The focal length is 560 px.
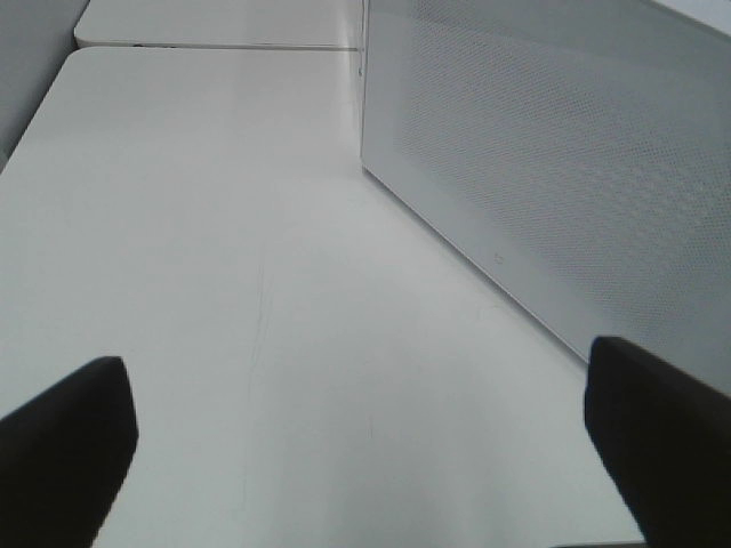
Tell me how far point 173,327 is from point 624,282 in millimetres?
309

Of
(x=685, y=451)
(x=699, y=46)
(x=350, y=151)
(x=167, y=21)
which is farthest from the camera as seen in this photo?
(x=167, y=21)

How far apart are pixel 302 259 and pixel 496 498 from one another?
0.227 m

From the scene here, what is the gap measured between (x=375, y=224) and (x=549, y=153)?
0.607 ft

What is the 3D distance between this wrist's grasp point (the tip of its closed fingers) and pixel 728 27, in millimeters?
227

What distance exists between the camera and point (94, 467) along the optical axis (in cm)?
10.4

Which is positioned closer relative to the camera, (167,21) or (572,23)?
(572,23)

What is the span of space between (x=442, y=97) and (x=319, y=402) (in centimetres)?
22.8

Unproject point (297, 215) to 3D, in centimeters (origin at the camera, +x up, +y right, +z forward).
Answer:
(3.0, -5.8, 49.7)

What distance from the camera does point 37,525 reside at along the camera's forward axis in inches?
3.43

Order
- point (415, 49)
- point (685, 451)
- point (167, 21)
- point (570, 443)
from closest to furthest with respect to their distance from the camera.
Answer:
point (685, 451) < point (570, 443) < point (415, 49) < point (167, 21)

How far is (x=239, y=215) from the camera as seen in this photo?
19.52 inches

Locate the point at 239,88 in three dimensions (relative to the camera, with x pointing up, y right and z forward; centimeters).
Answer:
(17.7, -13.7, 62.4)

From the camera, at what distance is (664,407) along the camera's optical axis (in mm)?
95

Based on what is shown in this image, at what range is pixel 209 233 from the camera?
0.481 meters

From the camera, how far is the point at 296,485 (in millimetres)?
344

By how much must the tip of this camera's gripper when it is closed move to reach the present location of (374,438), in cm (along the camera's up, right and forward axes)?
(-9.1, 0.7, 24.3)

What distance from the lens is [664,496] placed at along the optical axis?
0.097 m

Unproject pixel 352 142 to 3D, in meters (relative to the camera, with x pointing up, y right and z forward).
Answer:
(0.107, -0.011, 0.564)

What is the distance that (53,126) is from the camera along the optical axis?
57.5cm

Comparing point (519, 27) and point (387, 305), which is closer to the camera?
point (519, 27)

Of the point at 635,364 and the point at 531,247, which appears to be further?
the point at 531,247

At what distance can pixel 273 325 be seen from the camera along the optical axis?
0.420 m

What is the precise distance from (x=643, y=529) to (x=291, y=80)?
0.598m

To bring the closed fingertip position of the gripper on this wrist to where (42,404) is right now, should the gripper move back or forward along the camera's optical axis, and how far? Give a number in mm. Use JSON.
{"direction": "back", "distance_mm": 25}

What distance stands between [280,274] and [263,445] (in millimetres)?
140

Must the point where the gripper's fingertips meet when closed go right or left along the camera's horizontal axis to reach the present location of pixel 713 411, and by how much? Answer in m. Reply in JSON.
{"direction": "right", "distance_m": 0.054}
